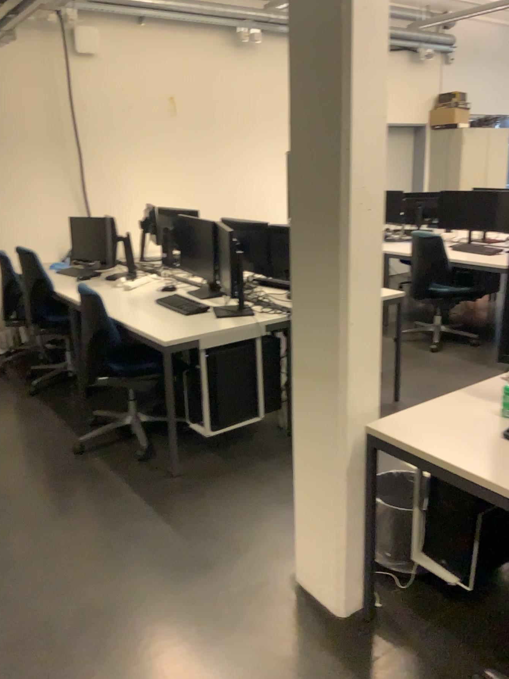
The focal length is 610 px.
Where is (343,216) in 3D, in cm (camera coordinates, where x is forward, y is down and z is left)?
(177, -36, -26)

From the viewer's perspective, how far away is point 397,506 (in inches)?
90.5

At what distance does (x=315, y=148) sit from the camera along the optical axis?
71.4 inches

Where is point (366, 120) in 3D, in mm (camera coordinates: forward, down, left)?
(1686, -613, -312)

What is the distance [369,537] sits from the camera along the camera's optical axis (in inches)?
82.9

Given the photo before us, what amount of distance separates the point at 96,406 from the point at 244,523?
167cm

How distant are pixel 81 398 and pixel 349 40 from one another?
3.09 meters

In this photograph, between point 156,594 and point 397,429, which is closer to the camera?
point 397,429

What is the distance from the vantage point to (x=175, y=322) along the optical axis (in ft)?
10.8

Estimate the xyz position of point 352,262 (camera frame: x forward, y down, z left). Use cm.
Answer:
(180, -23, -29)

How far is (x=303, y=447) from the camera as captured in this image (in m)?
2.15

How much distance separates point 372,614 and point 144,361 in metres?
1.88

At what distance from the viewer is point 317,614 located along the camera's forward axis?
7.10ft

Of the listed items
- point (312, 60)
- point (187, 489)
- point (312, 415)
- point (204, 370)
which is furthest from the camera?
point (204, 370)

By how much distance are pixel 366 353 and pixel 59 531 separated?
164 cm

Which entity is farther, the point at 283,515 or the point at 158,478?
the point at 158,478

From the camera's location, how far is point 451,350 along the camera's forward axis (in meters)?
4.89

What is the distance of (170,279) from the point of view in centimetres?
447

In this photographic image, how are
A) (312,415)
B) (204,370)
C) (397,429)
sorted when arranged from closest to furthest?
1. (397,429)
2. (312,415)
3. (204,370)

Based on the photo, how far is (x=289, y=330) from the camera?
6.85 feet

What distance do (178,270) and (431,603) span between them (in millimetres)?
3081

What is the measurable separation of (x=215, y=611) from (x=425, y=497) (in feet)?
2.77

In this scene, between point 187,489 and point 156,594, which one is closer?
point 156,594
